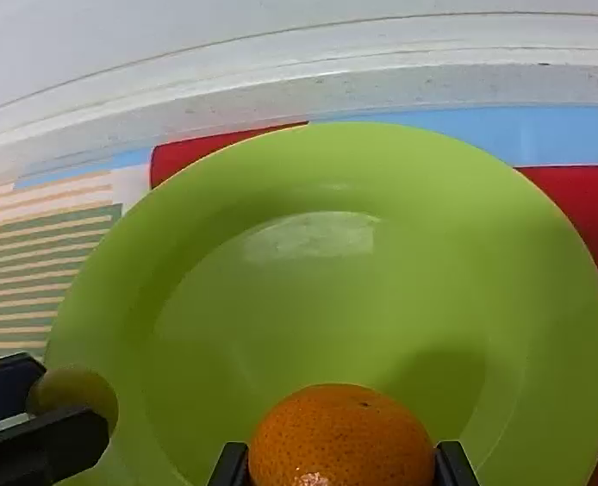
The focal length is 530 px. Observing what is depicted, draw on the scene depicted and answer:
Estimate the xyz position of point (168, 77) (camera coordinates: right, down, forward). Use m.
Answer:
(-0.068, -0.087, 0.263)

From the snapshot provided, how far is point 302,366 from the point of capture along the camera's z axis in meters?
0.187

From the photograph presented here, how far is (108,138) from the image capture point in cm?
28.1

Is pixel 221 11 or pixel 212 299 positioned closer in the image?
pixel 212 299

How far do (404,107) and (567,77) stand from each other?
8.0 centimetres

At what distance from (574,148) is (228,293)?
0.167 metres

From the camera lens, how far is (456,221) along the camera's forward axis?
0.668 feet

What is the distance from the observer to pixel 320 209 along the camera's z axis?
0.749 feet

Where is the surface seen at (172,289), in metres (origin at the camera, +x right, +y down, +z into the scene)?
(-0.054, 0.019, 0.222)

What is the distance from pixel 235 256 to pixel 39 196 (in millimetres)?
151

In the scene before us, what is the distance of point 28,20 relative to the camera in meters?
0.239

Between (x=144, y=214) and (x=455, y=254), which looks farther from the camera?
(x=144, y=214)

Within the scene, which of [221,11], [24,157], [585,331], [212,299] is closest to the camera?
[585,331]

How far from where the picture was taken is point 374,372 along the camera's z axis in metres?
0.179

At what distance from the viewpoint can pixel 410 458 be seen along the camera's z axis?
0.291 ft

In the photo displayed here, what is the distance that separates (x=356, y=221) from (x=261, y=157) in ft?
0.187

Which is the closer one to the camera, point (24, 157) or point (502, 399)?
point (502, 399)

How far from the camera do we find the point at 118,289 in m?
0.220

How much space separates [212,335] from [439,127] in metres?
0.139

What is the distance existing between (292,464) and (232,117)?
20.6 centimetres

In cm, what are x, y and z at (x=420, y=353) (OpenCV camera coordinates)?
(4.2, 3.8, 17.9)

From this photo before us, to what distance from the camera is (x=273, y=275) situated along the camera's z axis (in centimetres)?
21.5

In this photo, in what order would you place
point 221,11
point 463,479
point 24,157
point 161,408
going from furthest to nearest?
1. point 24,157
2. point 221,11
3. point 161,408
4. point 463,479
